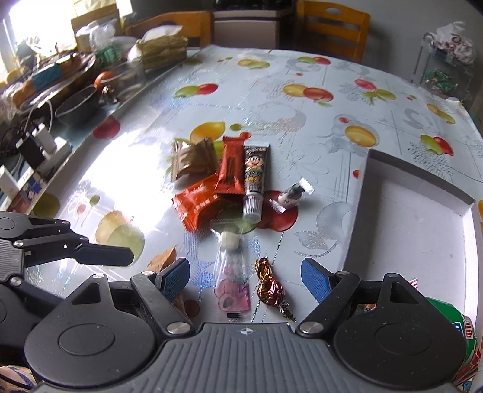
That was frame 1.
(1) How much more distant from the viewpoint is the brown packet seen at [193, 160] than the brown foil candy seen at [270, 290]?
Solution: around 8.0 centimetres
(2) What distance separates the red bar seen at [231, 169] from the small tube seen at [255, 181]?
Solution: around 3.4 centimetres
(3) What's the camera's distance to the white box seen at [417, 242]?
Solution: around 20.9 centimetres
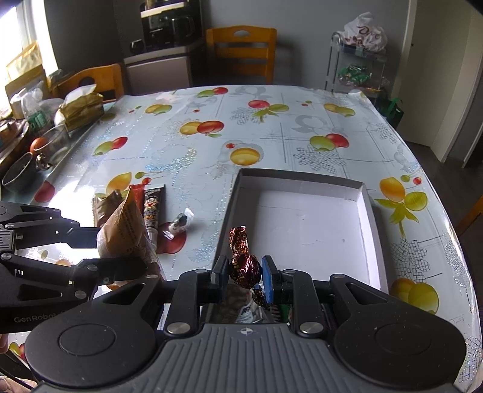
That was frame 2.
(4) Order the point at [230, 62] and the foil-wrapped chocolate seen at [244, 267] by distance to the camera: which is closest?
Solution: the foil-wrapped chocolate seen at [244, 267]
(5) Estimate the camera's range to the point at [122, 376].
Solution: around 3.4 centimetres
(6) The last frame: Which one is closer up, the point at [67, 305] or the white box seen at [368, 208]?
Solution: the point at [67, 305]
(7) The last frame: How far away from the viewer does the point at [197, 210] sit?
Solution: around 33.3 centimetres
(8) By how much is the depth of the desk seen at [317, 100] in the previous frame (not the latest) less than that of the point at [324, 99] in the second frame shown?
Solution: 20.4 centimetres
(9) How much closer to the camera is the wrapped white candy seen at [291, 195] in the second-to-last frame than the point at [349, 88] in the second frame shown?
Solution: 94.1 centimetres
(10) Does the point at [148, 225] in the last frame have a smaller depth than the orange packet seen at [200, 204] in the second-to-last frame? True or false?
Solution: false
